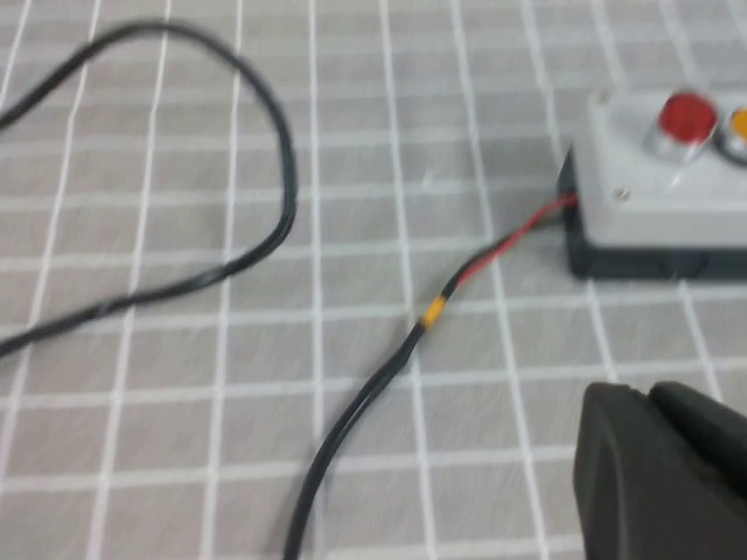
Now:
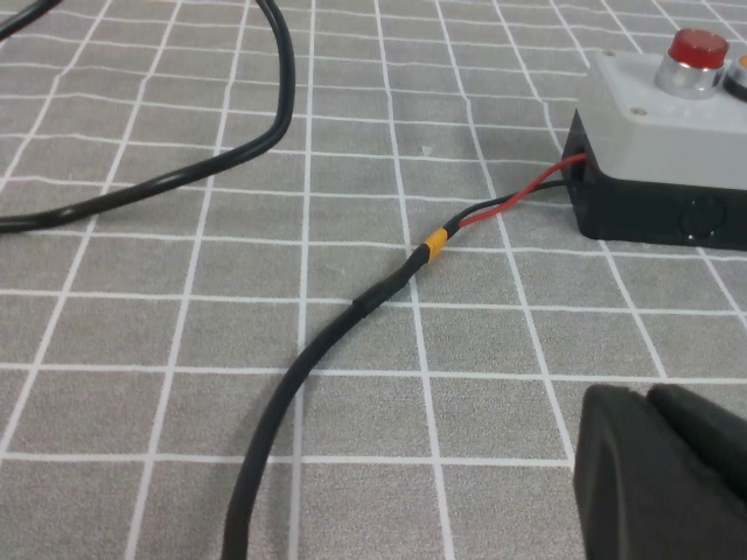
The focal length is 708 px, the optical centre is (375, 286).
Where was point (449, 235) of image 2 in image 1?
[447, 297]
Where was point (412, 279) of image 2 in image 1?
[414, 350]
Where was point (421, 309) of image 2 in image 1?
[422, 385]
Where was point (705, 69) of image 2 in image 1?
[692, 141]
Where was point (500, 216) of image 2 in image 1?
[496, 258]
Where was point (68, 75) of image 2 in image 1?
[79, 113]
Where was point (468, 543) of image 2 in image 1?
out of view
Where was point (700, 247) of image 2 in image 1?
[684, 279]
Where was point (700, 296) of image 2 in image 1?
[674, 345]
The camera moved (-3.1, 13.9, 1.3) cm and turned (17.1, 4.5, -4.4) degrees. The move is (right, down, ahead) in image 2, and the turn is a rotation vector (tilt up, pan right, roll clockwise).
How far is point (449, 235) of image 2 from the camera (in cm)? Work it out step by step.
Match in image 1: (447, 297)
Lens distortion: small
Corrected for the turn = (447, 297) rotated by (-17.1, -4.5, 4.4) degrees = (384, 519)
Shift in y = 519 - 235 = 284 px
Pixels from centre = 519 - 286 = 233 px
Depth = (focal length × move down - pixels from centre × move ahead) / shift = (708 × 13.9 - 233 × 1.3) / 284 = (9841.2 - 302.9) / 284 = 9538.3 / 284 = 33.6 cm
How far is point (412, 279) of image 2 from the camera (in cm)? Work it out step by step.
Match in image 1: (414, 350)
Lens distortion: small
Corrected for the turn = (414, 350) rotated by (-17.1, -4.5, 4.4) degrees = (345, 576)
Shift in y = 576 - 279 = 297 px
Pixels from centre = 576 - 286 = 290 px
Depth = (focal length × move down - pixels from centre × move ahead) / shift = (708 × 13.9 - 290 × 1.3) / 297 = (9841.2 - 377) / 297 = 9464.2 / 297 = 31.9 cm
